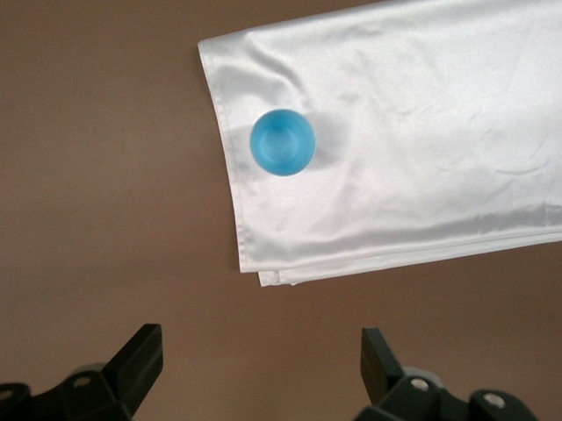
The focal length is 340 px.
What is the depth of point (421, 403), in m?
0.10
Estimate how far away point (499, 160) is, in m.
0.46
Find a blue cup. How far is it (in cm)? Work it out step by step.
Location: (281, 143)
Opposite edges: (249, 142), (315, 142)
Size in the image = 315 - 249 = 66 px
Real size ~ 7.5 cm
Depth = focal length * real size / size in the image = 340 * 7.5 / 66 = 38.6 cm
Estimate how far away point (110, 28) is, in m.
0.44
